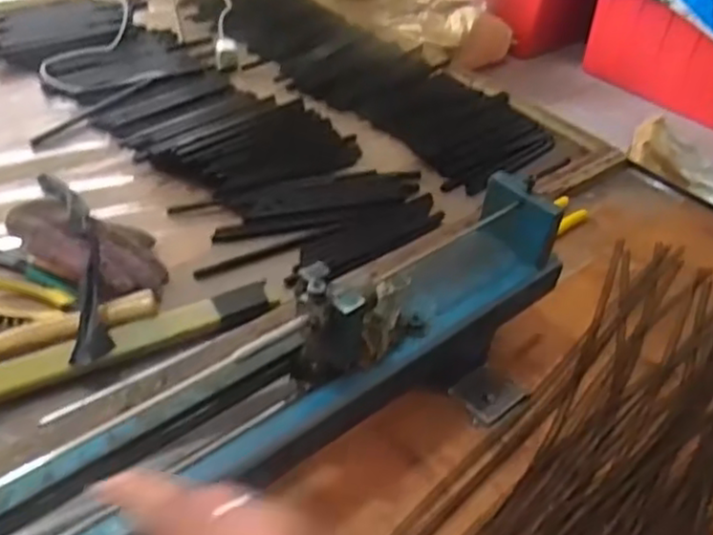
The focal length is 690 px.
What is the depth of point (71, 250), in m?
0.630
